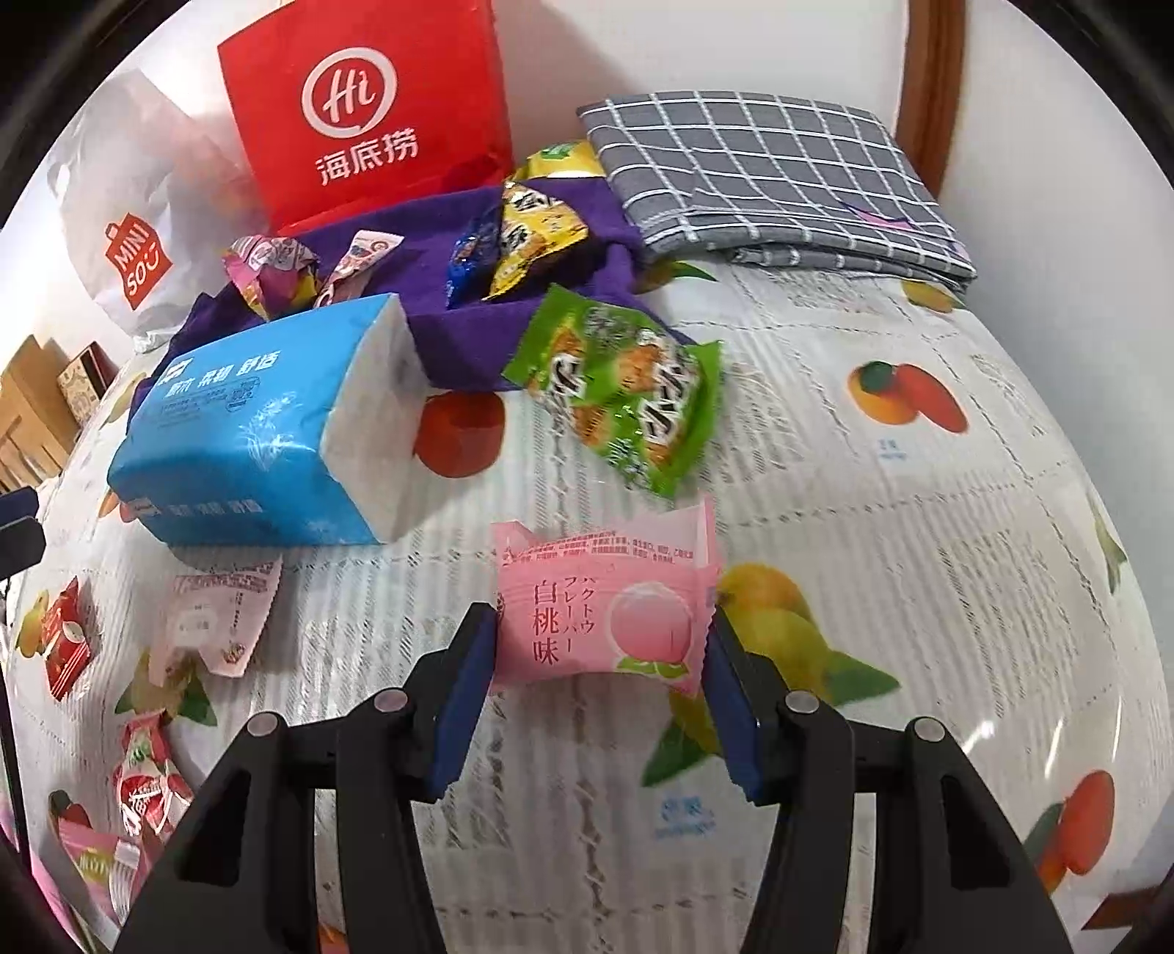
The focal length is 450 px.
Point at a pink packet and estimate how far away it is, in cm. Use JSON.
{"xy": [602, 612], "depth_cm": 10.6}
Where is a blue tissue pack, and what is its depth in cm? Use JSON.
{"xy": [257, 434], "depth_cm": 11.4}
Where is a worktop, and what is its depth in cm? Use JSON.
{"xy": [916, 514], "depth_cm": 15.3}
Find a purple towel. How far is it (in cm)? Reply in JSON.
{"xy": [469, 346], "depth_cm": 18.1}
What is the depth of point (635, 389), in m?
0.151
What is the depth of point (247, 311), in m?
0.272
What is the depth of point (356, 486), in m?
0.134
